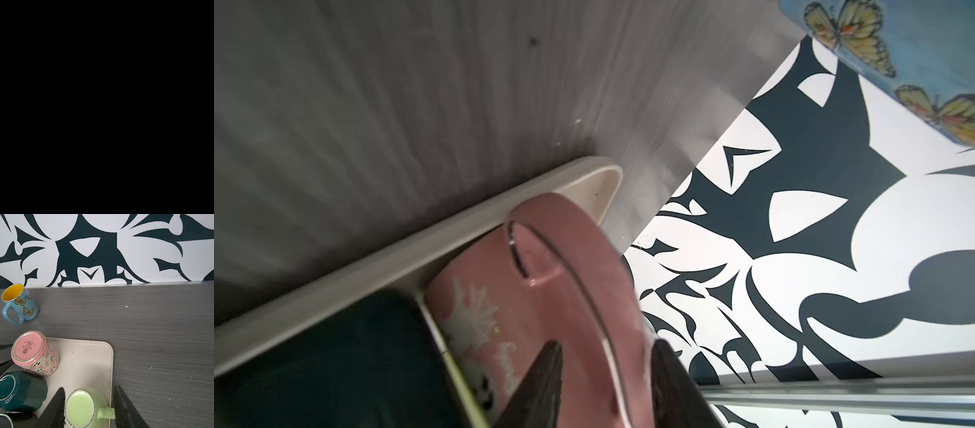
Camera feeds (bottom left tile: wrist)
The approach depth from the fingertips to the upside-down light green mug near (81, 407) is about 7 cm.
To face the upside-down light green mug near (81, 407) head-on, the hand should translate 1 cm to the left and 14 cm down.
